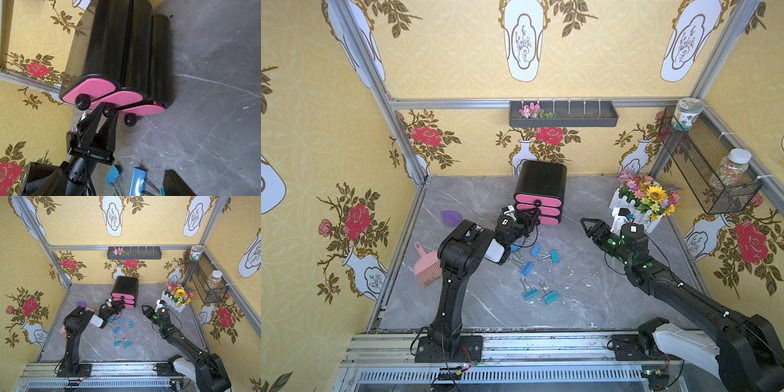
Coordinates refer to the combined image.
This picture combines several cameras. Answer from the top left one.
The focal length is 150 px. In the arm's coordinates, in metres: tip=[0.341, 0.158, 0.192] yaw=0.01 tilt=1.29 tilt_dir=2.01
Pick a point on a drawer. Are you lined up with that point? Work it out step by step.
Drawer: at (106, 39)
Going straight down, the gripper lands at: (238, 190)
Error right in the image ≈ -0.042 m
Error up in the image ≈ 0.186 m
Image right, in the arm's axes = (cos(yaw), sin(yaw)) = (cos(0.01), sin(0.01)) = (1.000, 0.010)
Image up, in the arm's axes = (-sin(yaw), cos(yaw)) = (-0.010, 1.000)
Move = error right · image right + error up · image up = -0.042 · (1.000, 0.010) + 0.186 · (-0.010, 1.000) = (-0.044, 0.186) m
Target = tip + move = (0.341, 0.158) + (-0.044, 0.186) = (0.297, 0.344) m
Length of the move = √((-0.044)² + 0.186²) = 0.191 m
Lined up (within 0.02 m)? 0.191 ≥ 0.02, so no
